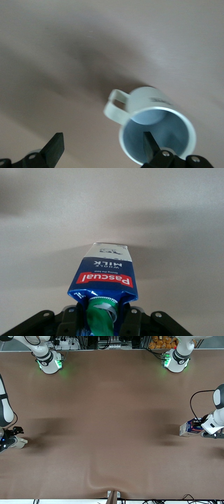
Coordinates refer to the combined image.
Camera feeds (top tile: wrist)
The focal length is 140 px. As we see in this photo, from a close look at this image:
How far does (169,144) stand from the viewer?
0.179 meters

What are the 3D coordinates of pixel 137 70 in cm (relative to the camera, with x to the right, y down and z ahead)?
(4.2, -2.4, 23.0)

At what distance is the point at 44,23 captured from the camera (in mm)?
229

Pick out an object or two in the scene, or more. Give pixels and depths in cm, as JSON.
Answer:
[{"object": "cup", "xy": [157, 105], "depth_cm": 14.9}]

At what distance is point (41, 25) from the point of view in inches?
9.08

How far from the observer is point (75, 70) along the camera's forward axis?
0.244 metres

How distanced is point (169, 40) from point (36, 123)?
304 millimetres

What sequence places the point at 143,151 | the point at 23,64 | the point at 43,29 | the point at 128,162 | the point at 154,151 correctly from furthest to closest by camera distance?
the point at 128,162, the point at 23,64, the point at 43,29, the point at 143,151, the point at 154,151

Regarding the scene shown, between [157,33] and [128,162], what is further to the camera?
[128,162]

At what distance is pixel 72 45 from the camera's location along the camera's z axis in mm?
233

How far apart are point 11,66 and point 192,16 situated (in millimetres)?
326

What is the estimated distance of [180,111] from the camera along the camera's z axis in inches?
9.43

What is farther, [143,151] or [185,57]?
[185,57]

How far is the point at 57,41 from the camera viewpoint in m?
0.234

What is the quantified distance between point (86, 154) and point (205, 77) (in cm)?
27.5

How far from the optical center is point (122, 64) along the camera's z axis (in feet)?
0.756

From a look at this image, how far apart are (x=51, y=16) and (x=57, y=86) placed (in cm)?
12.1

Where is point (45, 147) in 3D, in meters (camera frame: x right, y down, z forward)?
(-0.059, 0.055, 0.116)
